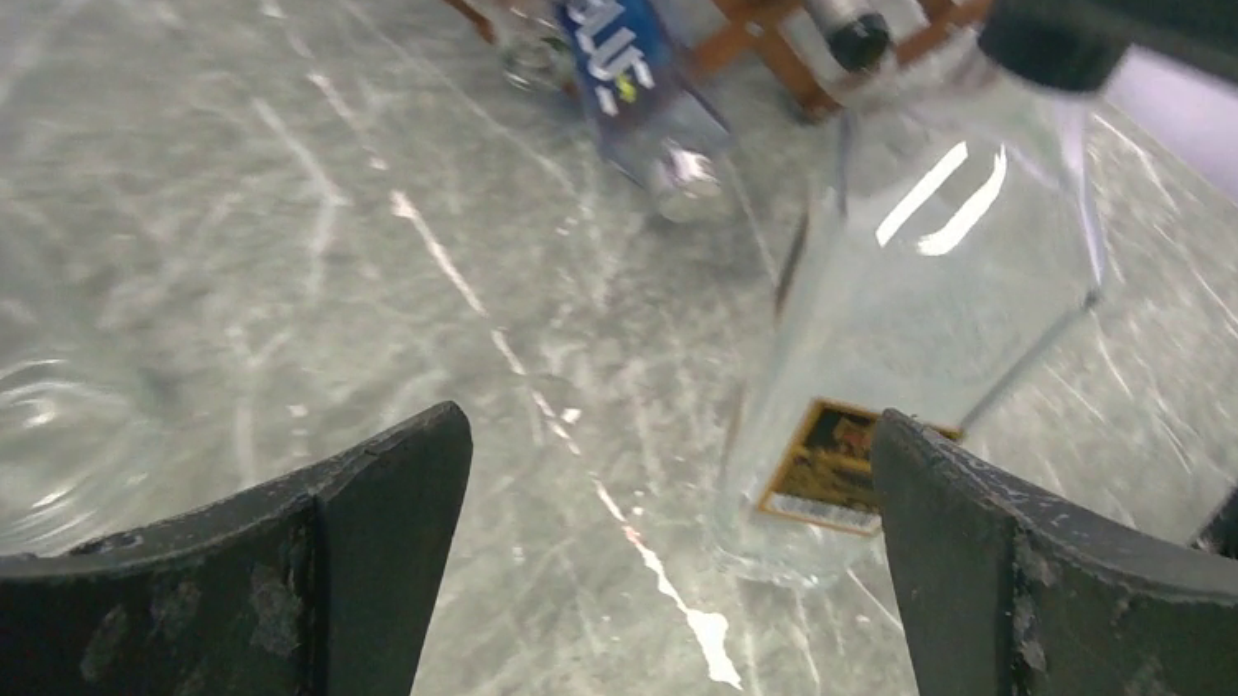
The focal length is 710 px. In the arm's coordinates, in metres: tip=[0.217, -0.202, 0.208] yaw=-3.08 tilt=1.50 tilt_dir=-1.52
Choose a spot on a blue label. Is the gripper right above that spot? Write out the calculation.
Blue label: pixel (609, 18)
Going straight down, the gripper lands at: (571, 634)
Gap right in the image: about -0.023 m, ignoring height (the point only appears right of the landing spot because of the viewpoint)
Gap up in the image: about 0.302 m
Image right, in the arm's axes = (cos(yaw), sin(yaw)) = (cos(-3.08), sin(-3.08)) = (-0.998, -0.062)
Image up, in the arm's axes = (-sin(yaw), cos(yaw)) = (0.062, -0.998)
Move = gap right * image right + gap up * image up = -0.023 * (-0.998, -0.062) + 0.302 * (0.062, -0.998) = (0.042, -0.300) m
Goal = tip + move = (0.217, -0.202) + (0.042, -0.300) = (0.259, -0.502) m
Length of the move = sqrt(0.042^2 + (-0.300)^2) = 0.303 m
Lined up (within 0.02 m)? 0.303 >= 0.02, so no
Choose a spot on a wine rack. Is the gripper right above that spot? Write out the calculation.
Wine rack: pixel (754, 10)
Going straight down, the gripper lands at: (571, 634)
Gap right in the image: about 0.060 m
Gap up in the image: about 0.334 m
Image right, in the arm's axes = (cos(yaw), sin(yaw)) = (cos(-3.08), sin(-3.08)) = (-0.998, -0.062)
Image up, in the arm's axes = (-sin(yaw), cos(yaw)) = (0.062, -0.998)
Move = gap right * image right + gap up * image up = 0.060 * (-0.998, -0.062) + 0.334 * (0.062, -0.998) = (-0.039, -0.337) m
Goal = tip + move = (0.217, -0.202) + (-0.039, -0.337) = (0.178, -0.539) m
Length of the move = sqrt((-0.039)^2 + (-0.337)^2) = 0.339 m
Lined up (within 0.02 m)? 0.339 >= 0.02, so no
